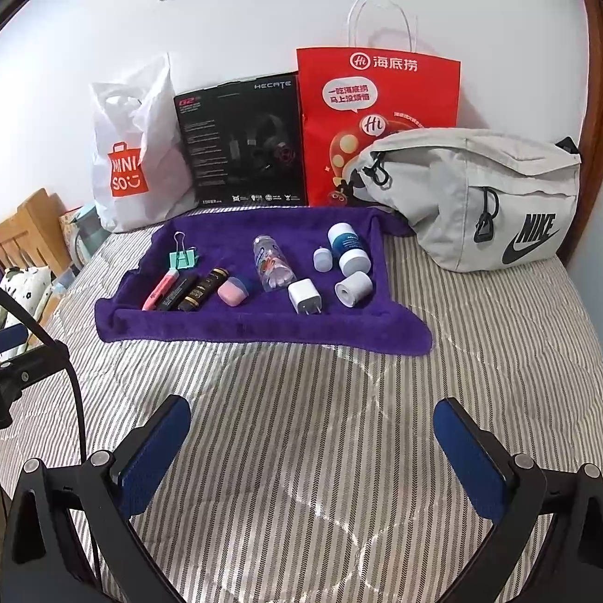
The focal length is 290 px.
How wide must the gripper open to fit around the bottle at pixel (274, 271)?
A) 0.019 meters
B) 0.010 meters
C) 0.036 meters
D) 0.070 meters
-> C
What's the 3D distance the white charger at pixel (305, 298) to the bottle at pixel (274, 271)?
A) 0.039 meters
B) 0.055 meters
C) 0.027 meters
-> B
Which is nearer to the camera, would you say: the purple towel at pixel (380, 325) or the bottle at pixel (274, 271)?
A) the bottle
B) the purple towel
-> B
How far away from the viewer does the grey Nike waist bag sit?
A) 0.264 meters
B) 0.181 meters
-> A
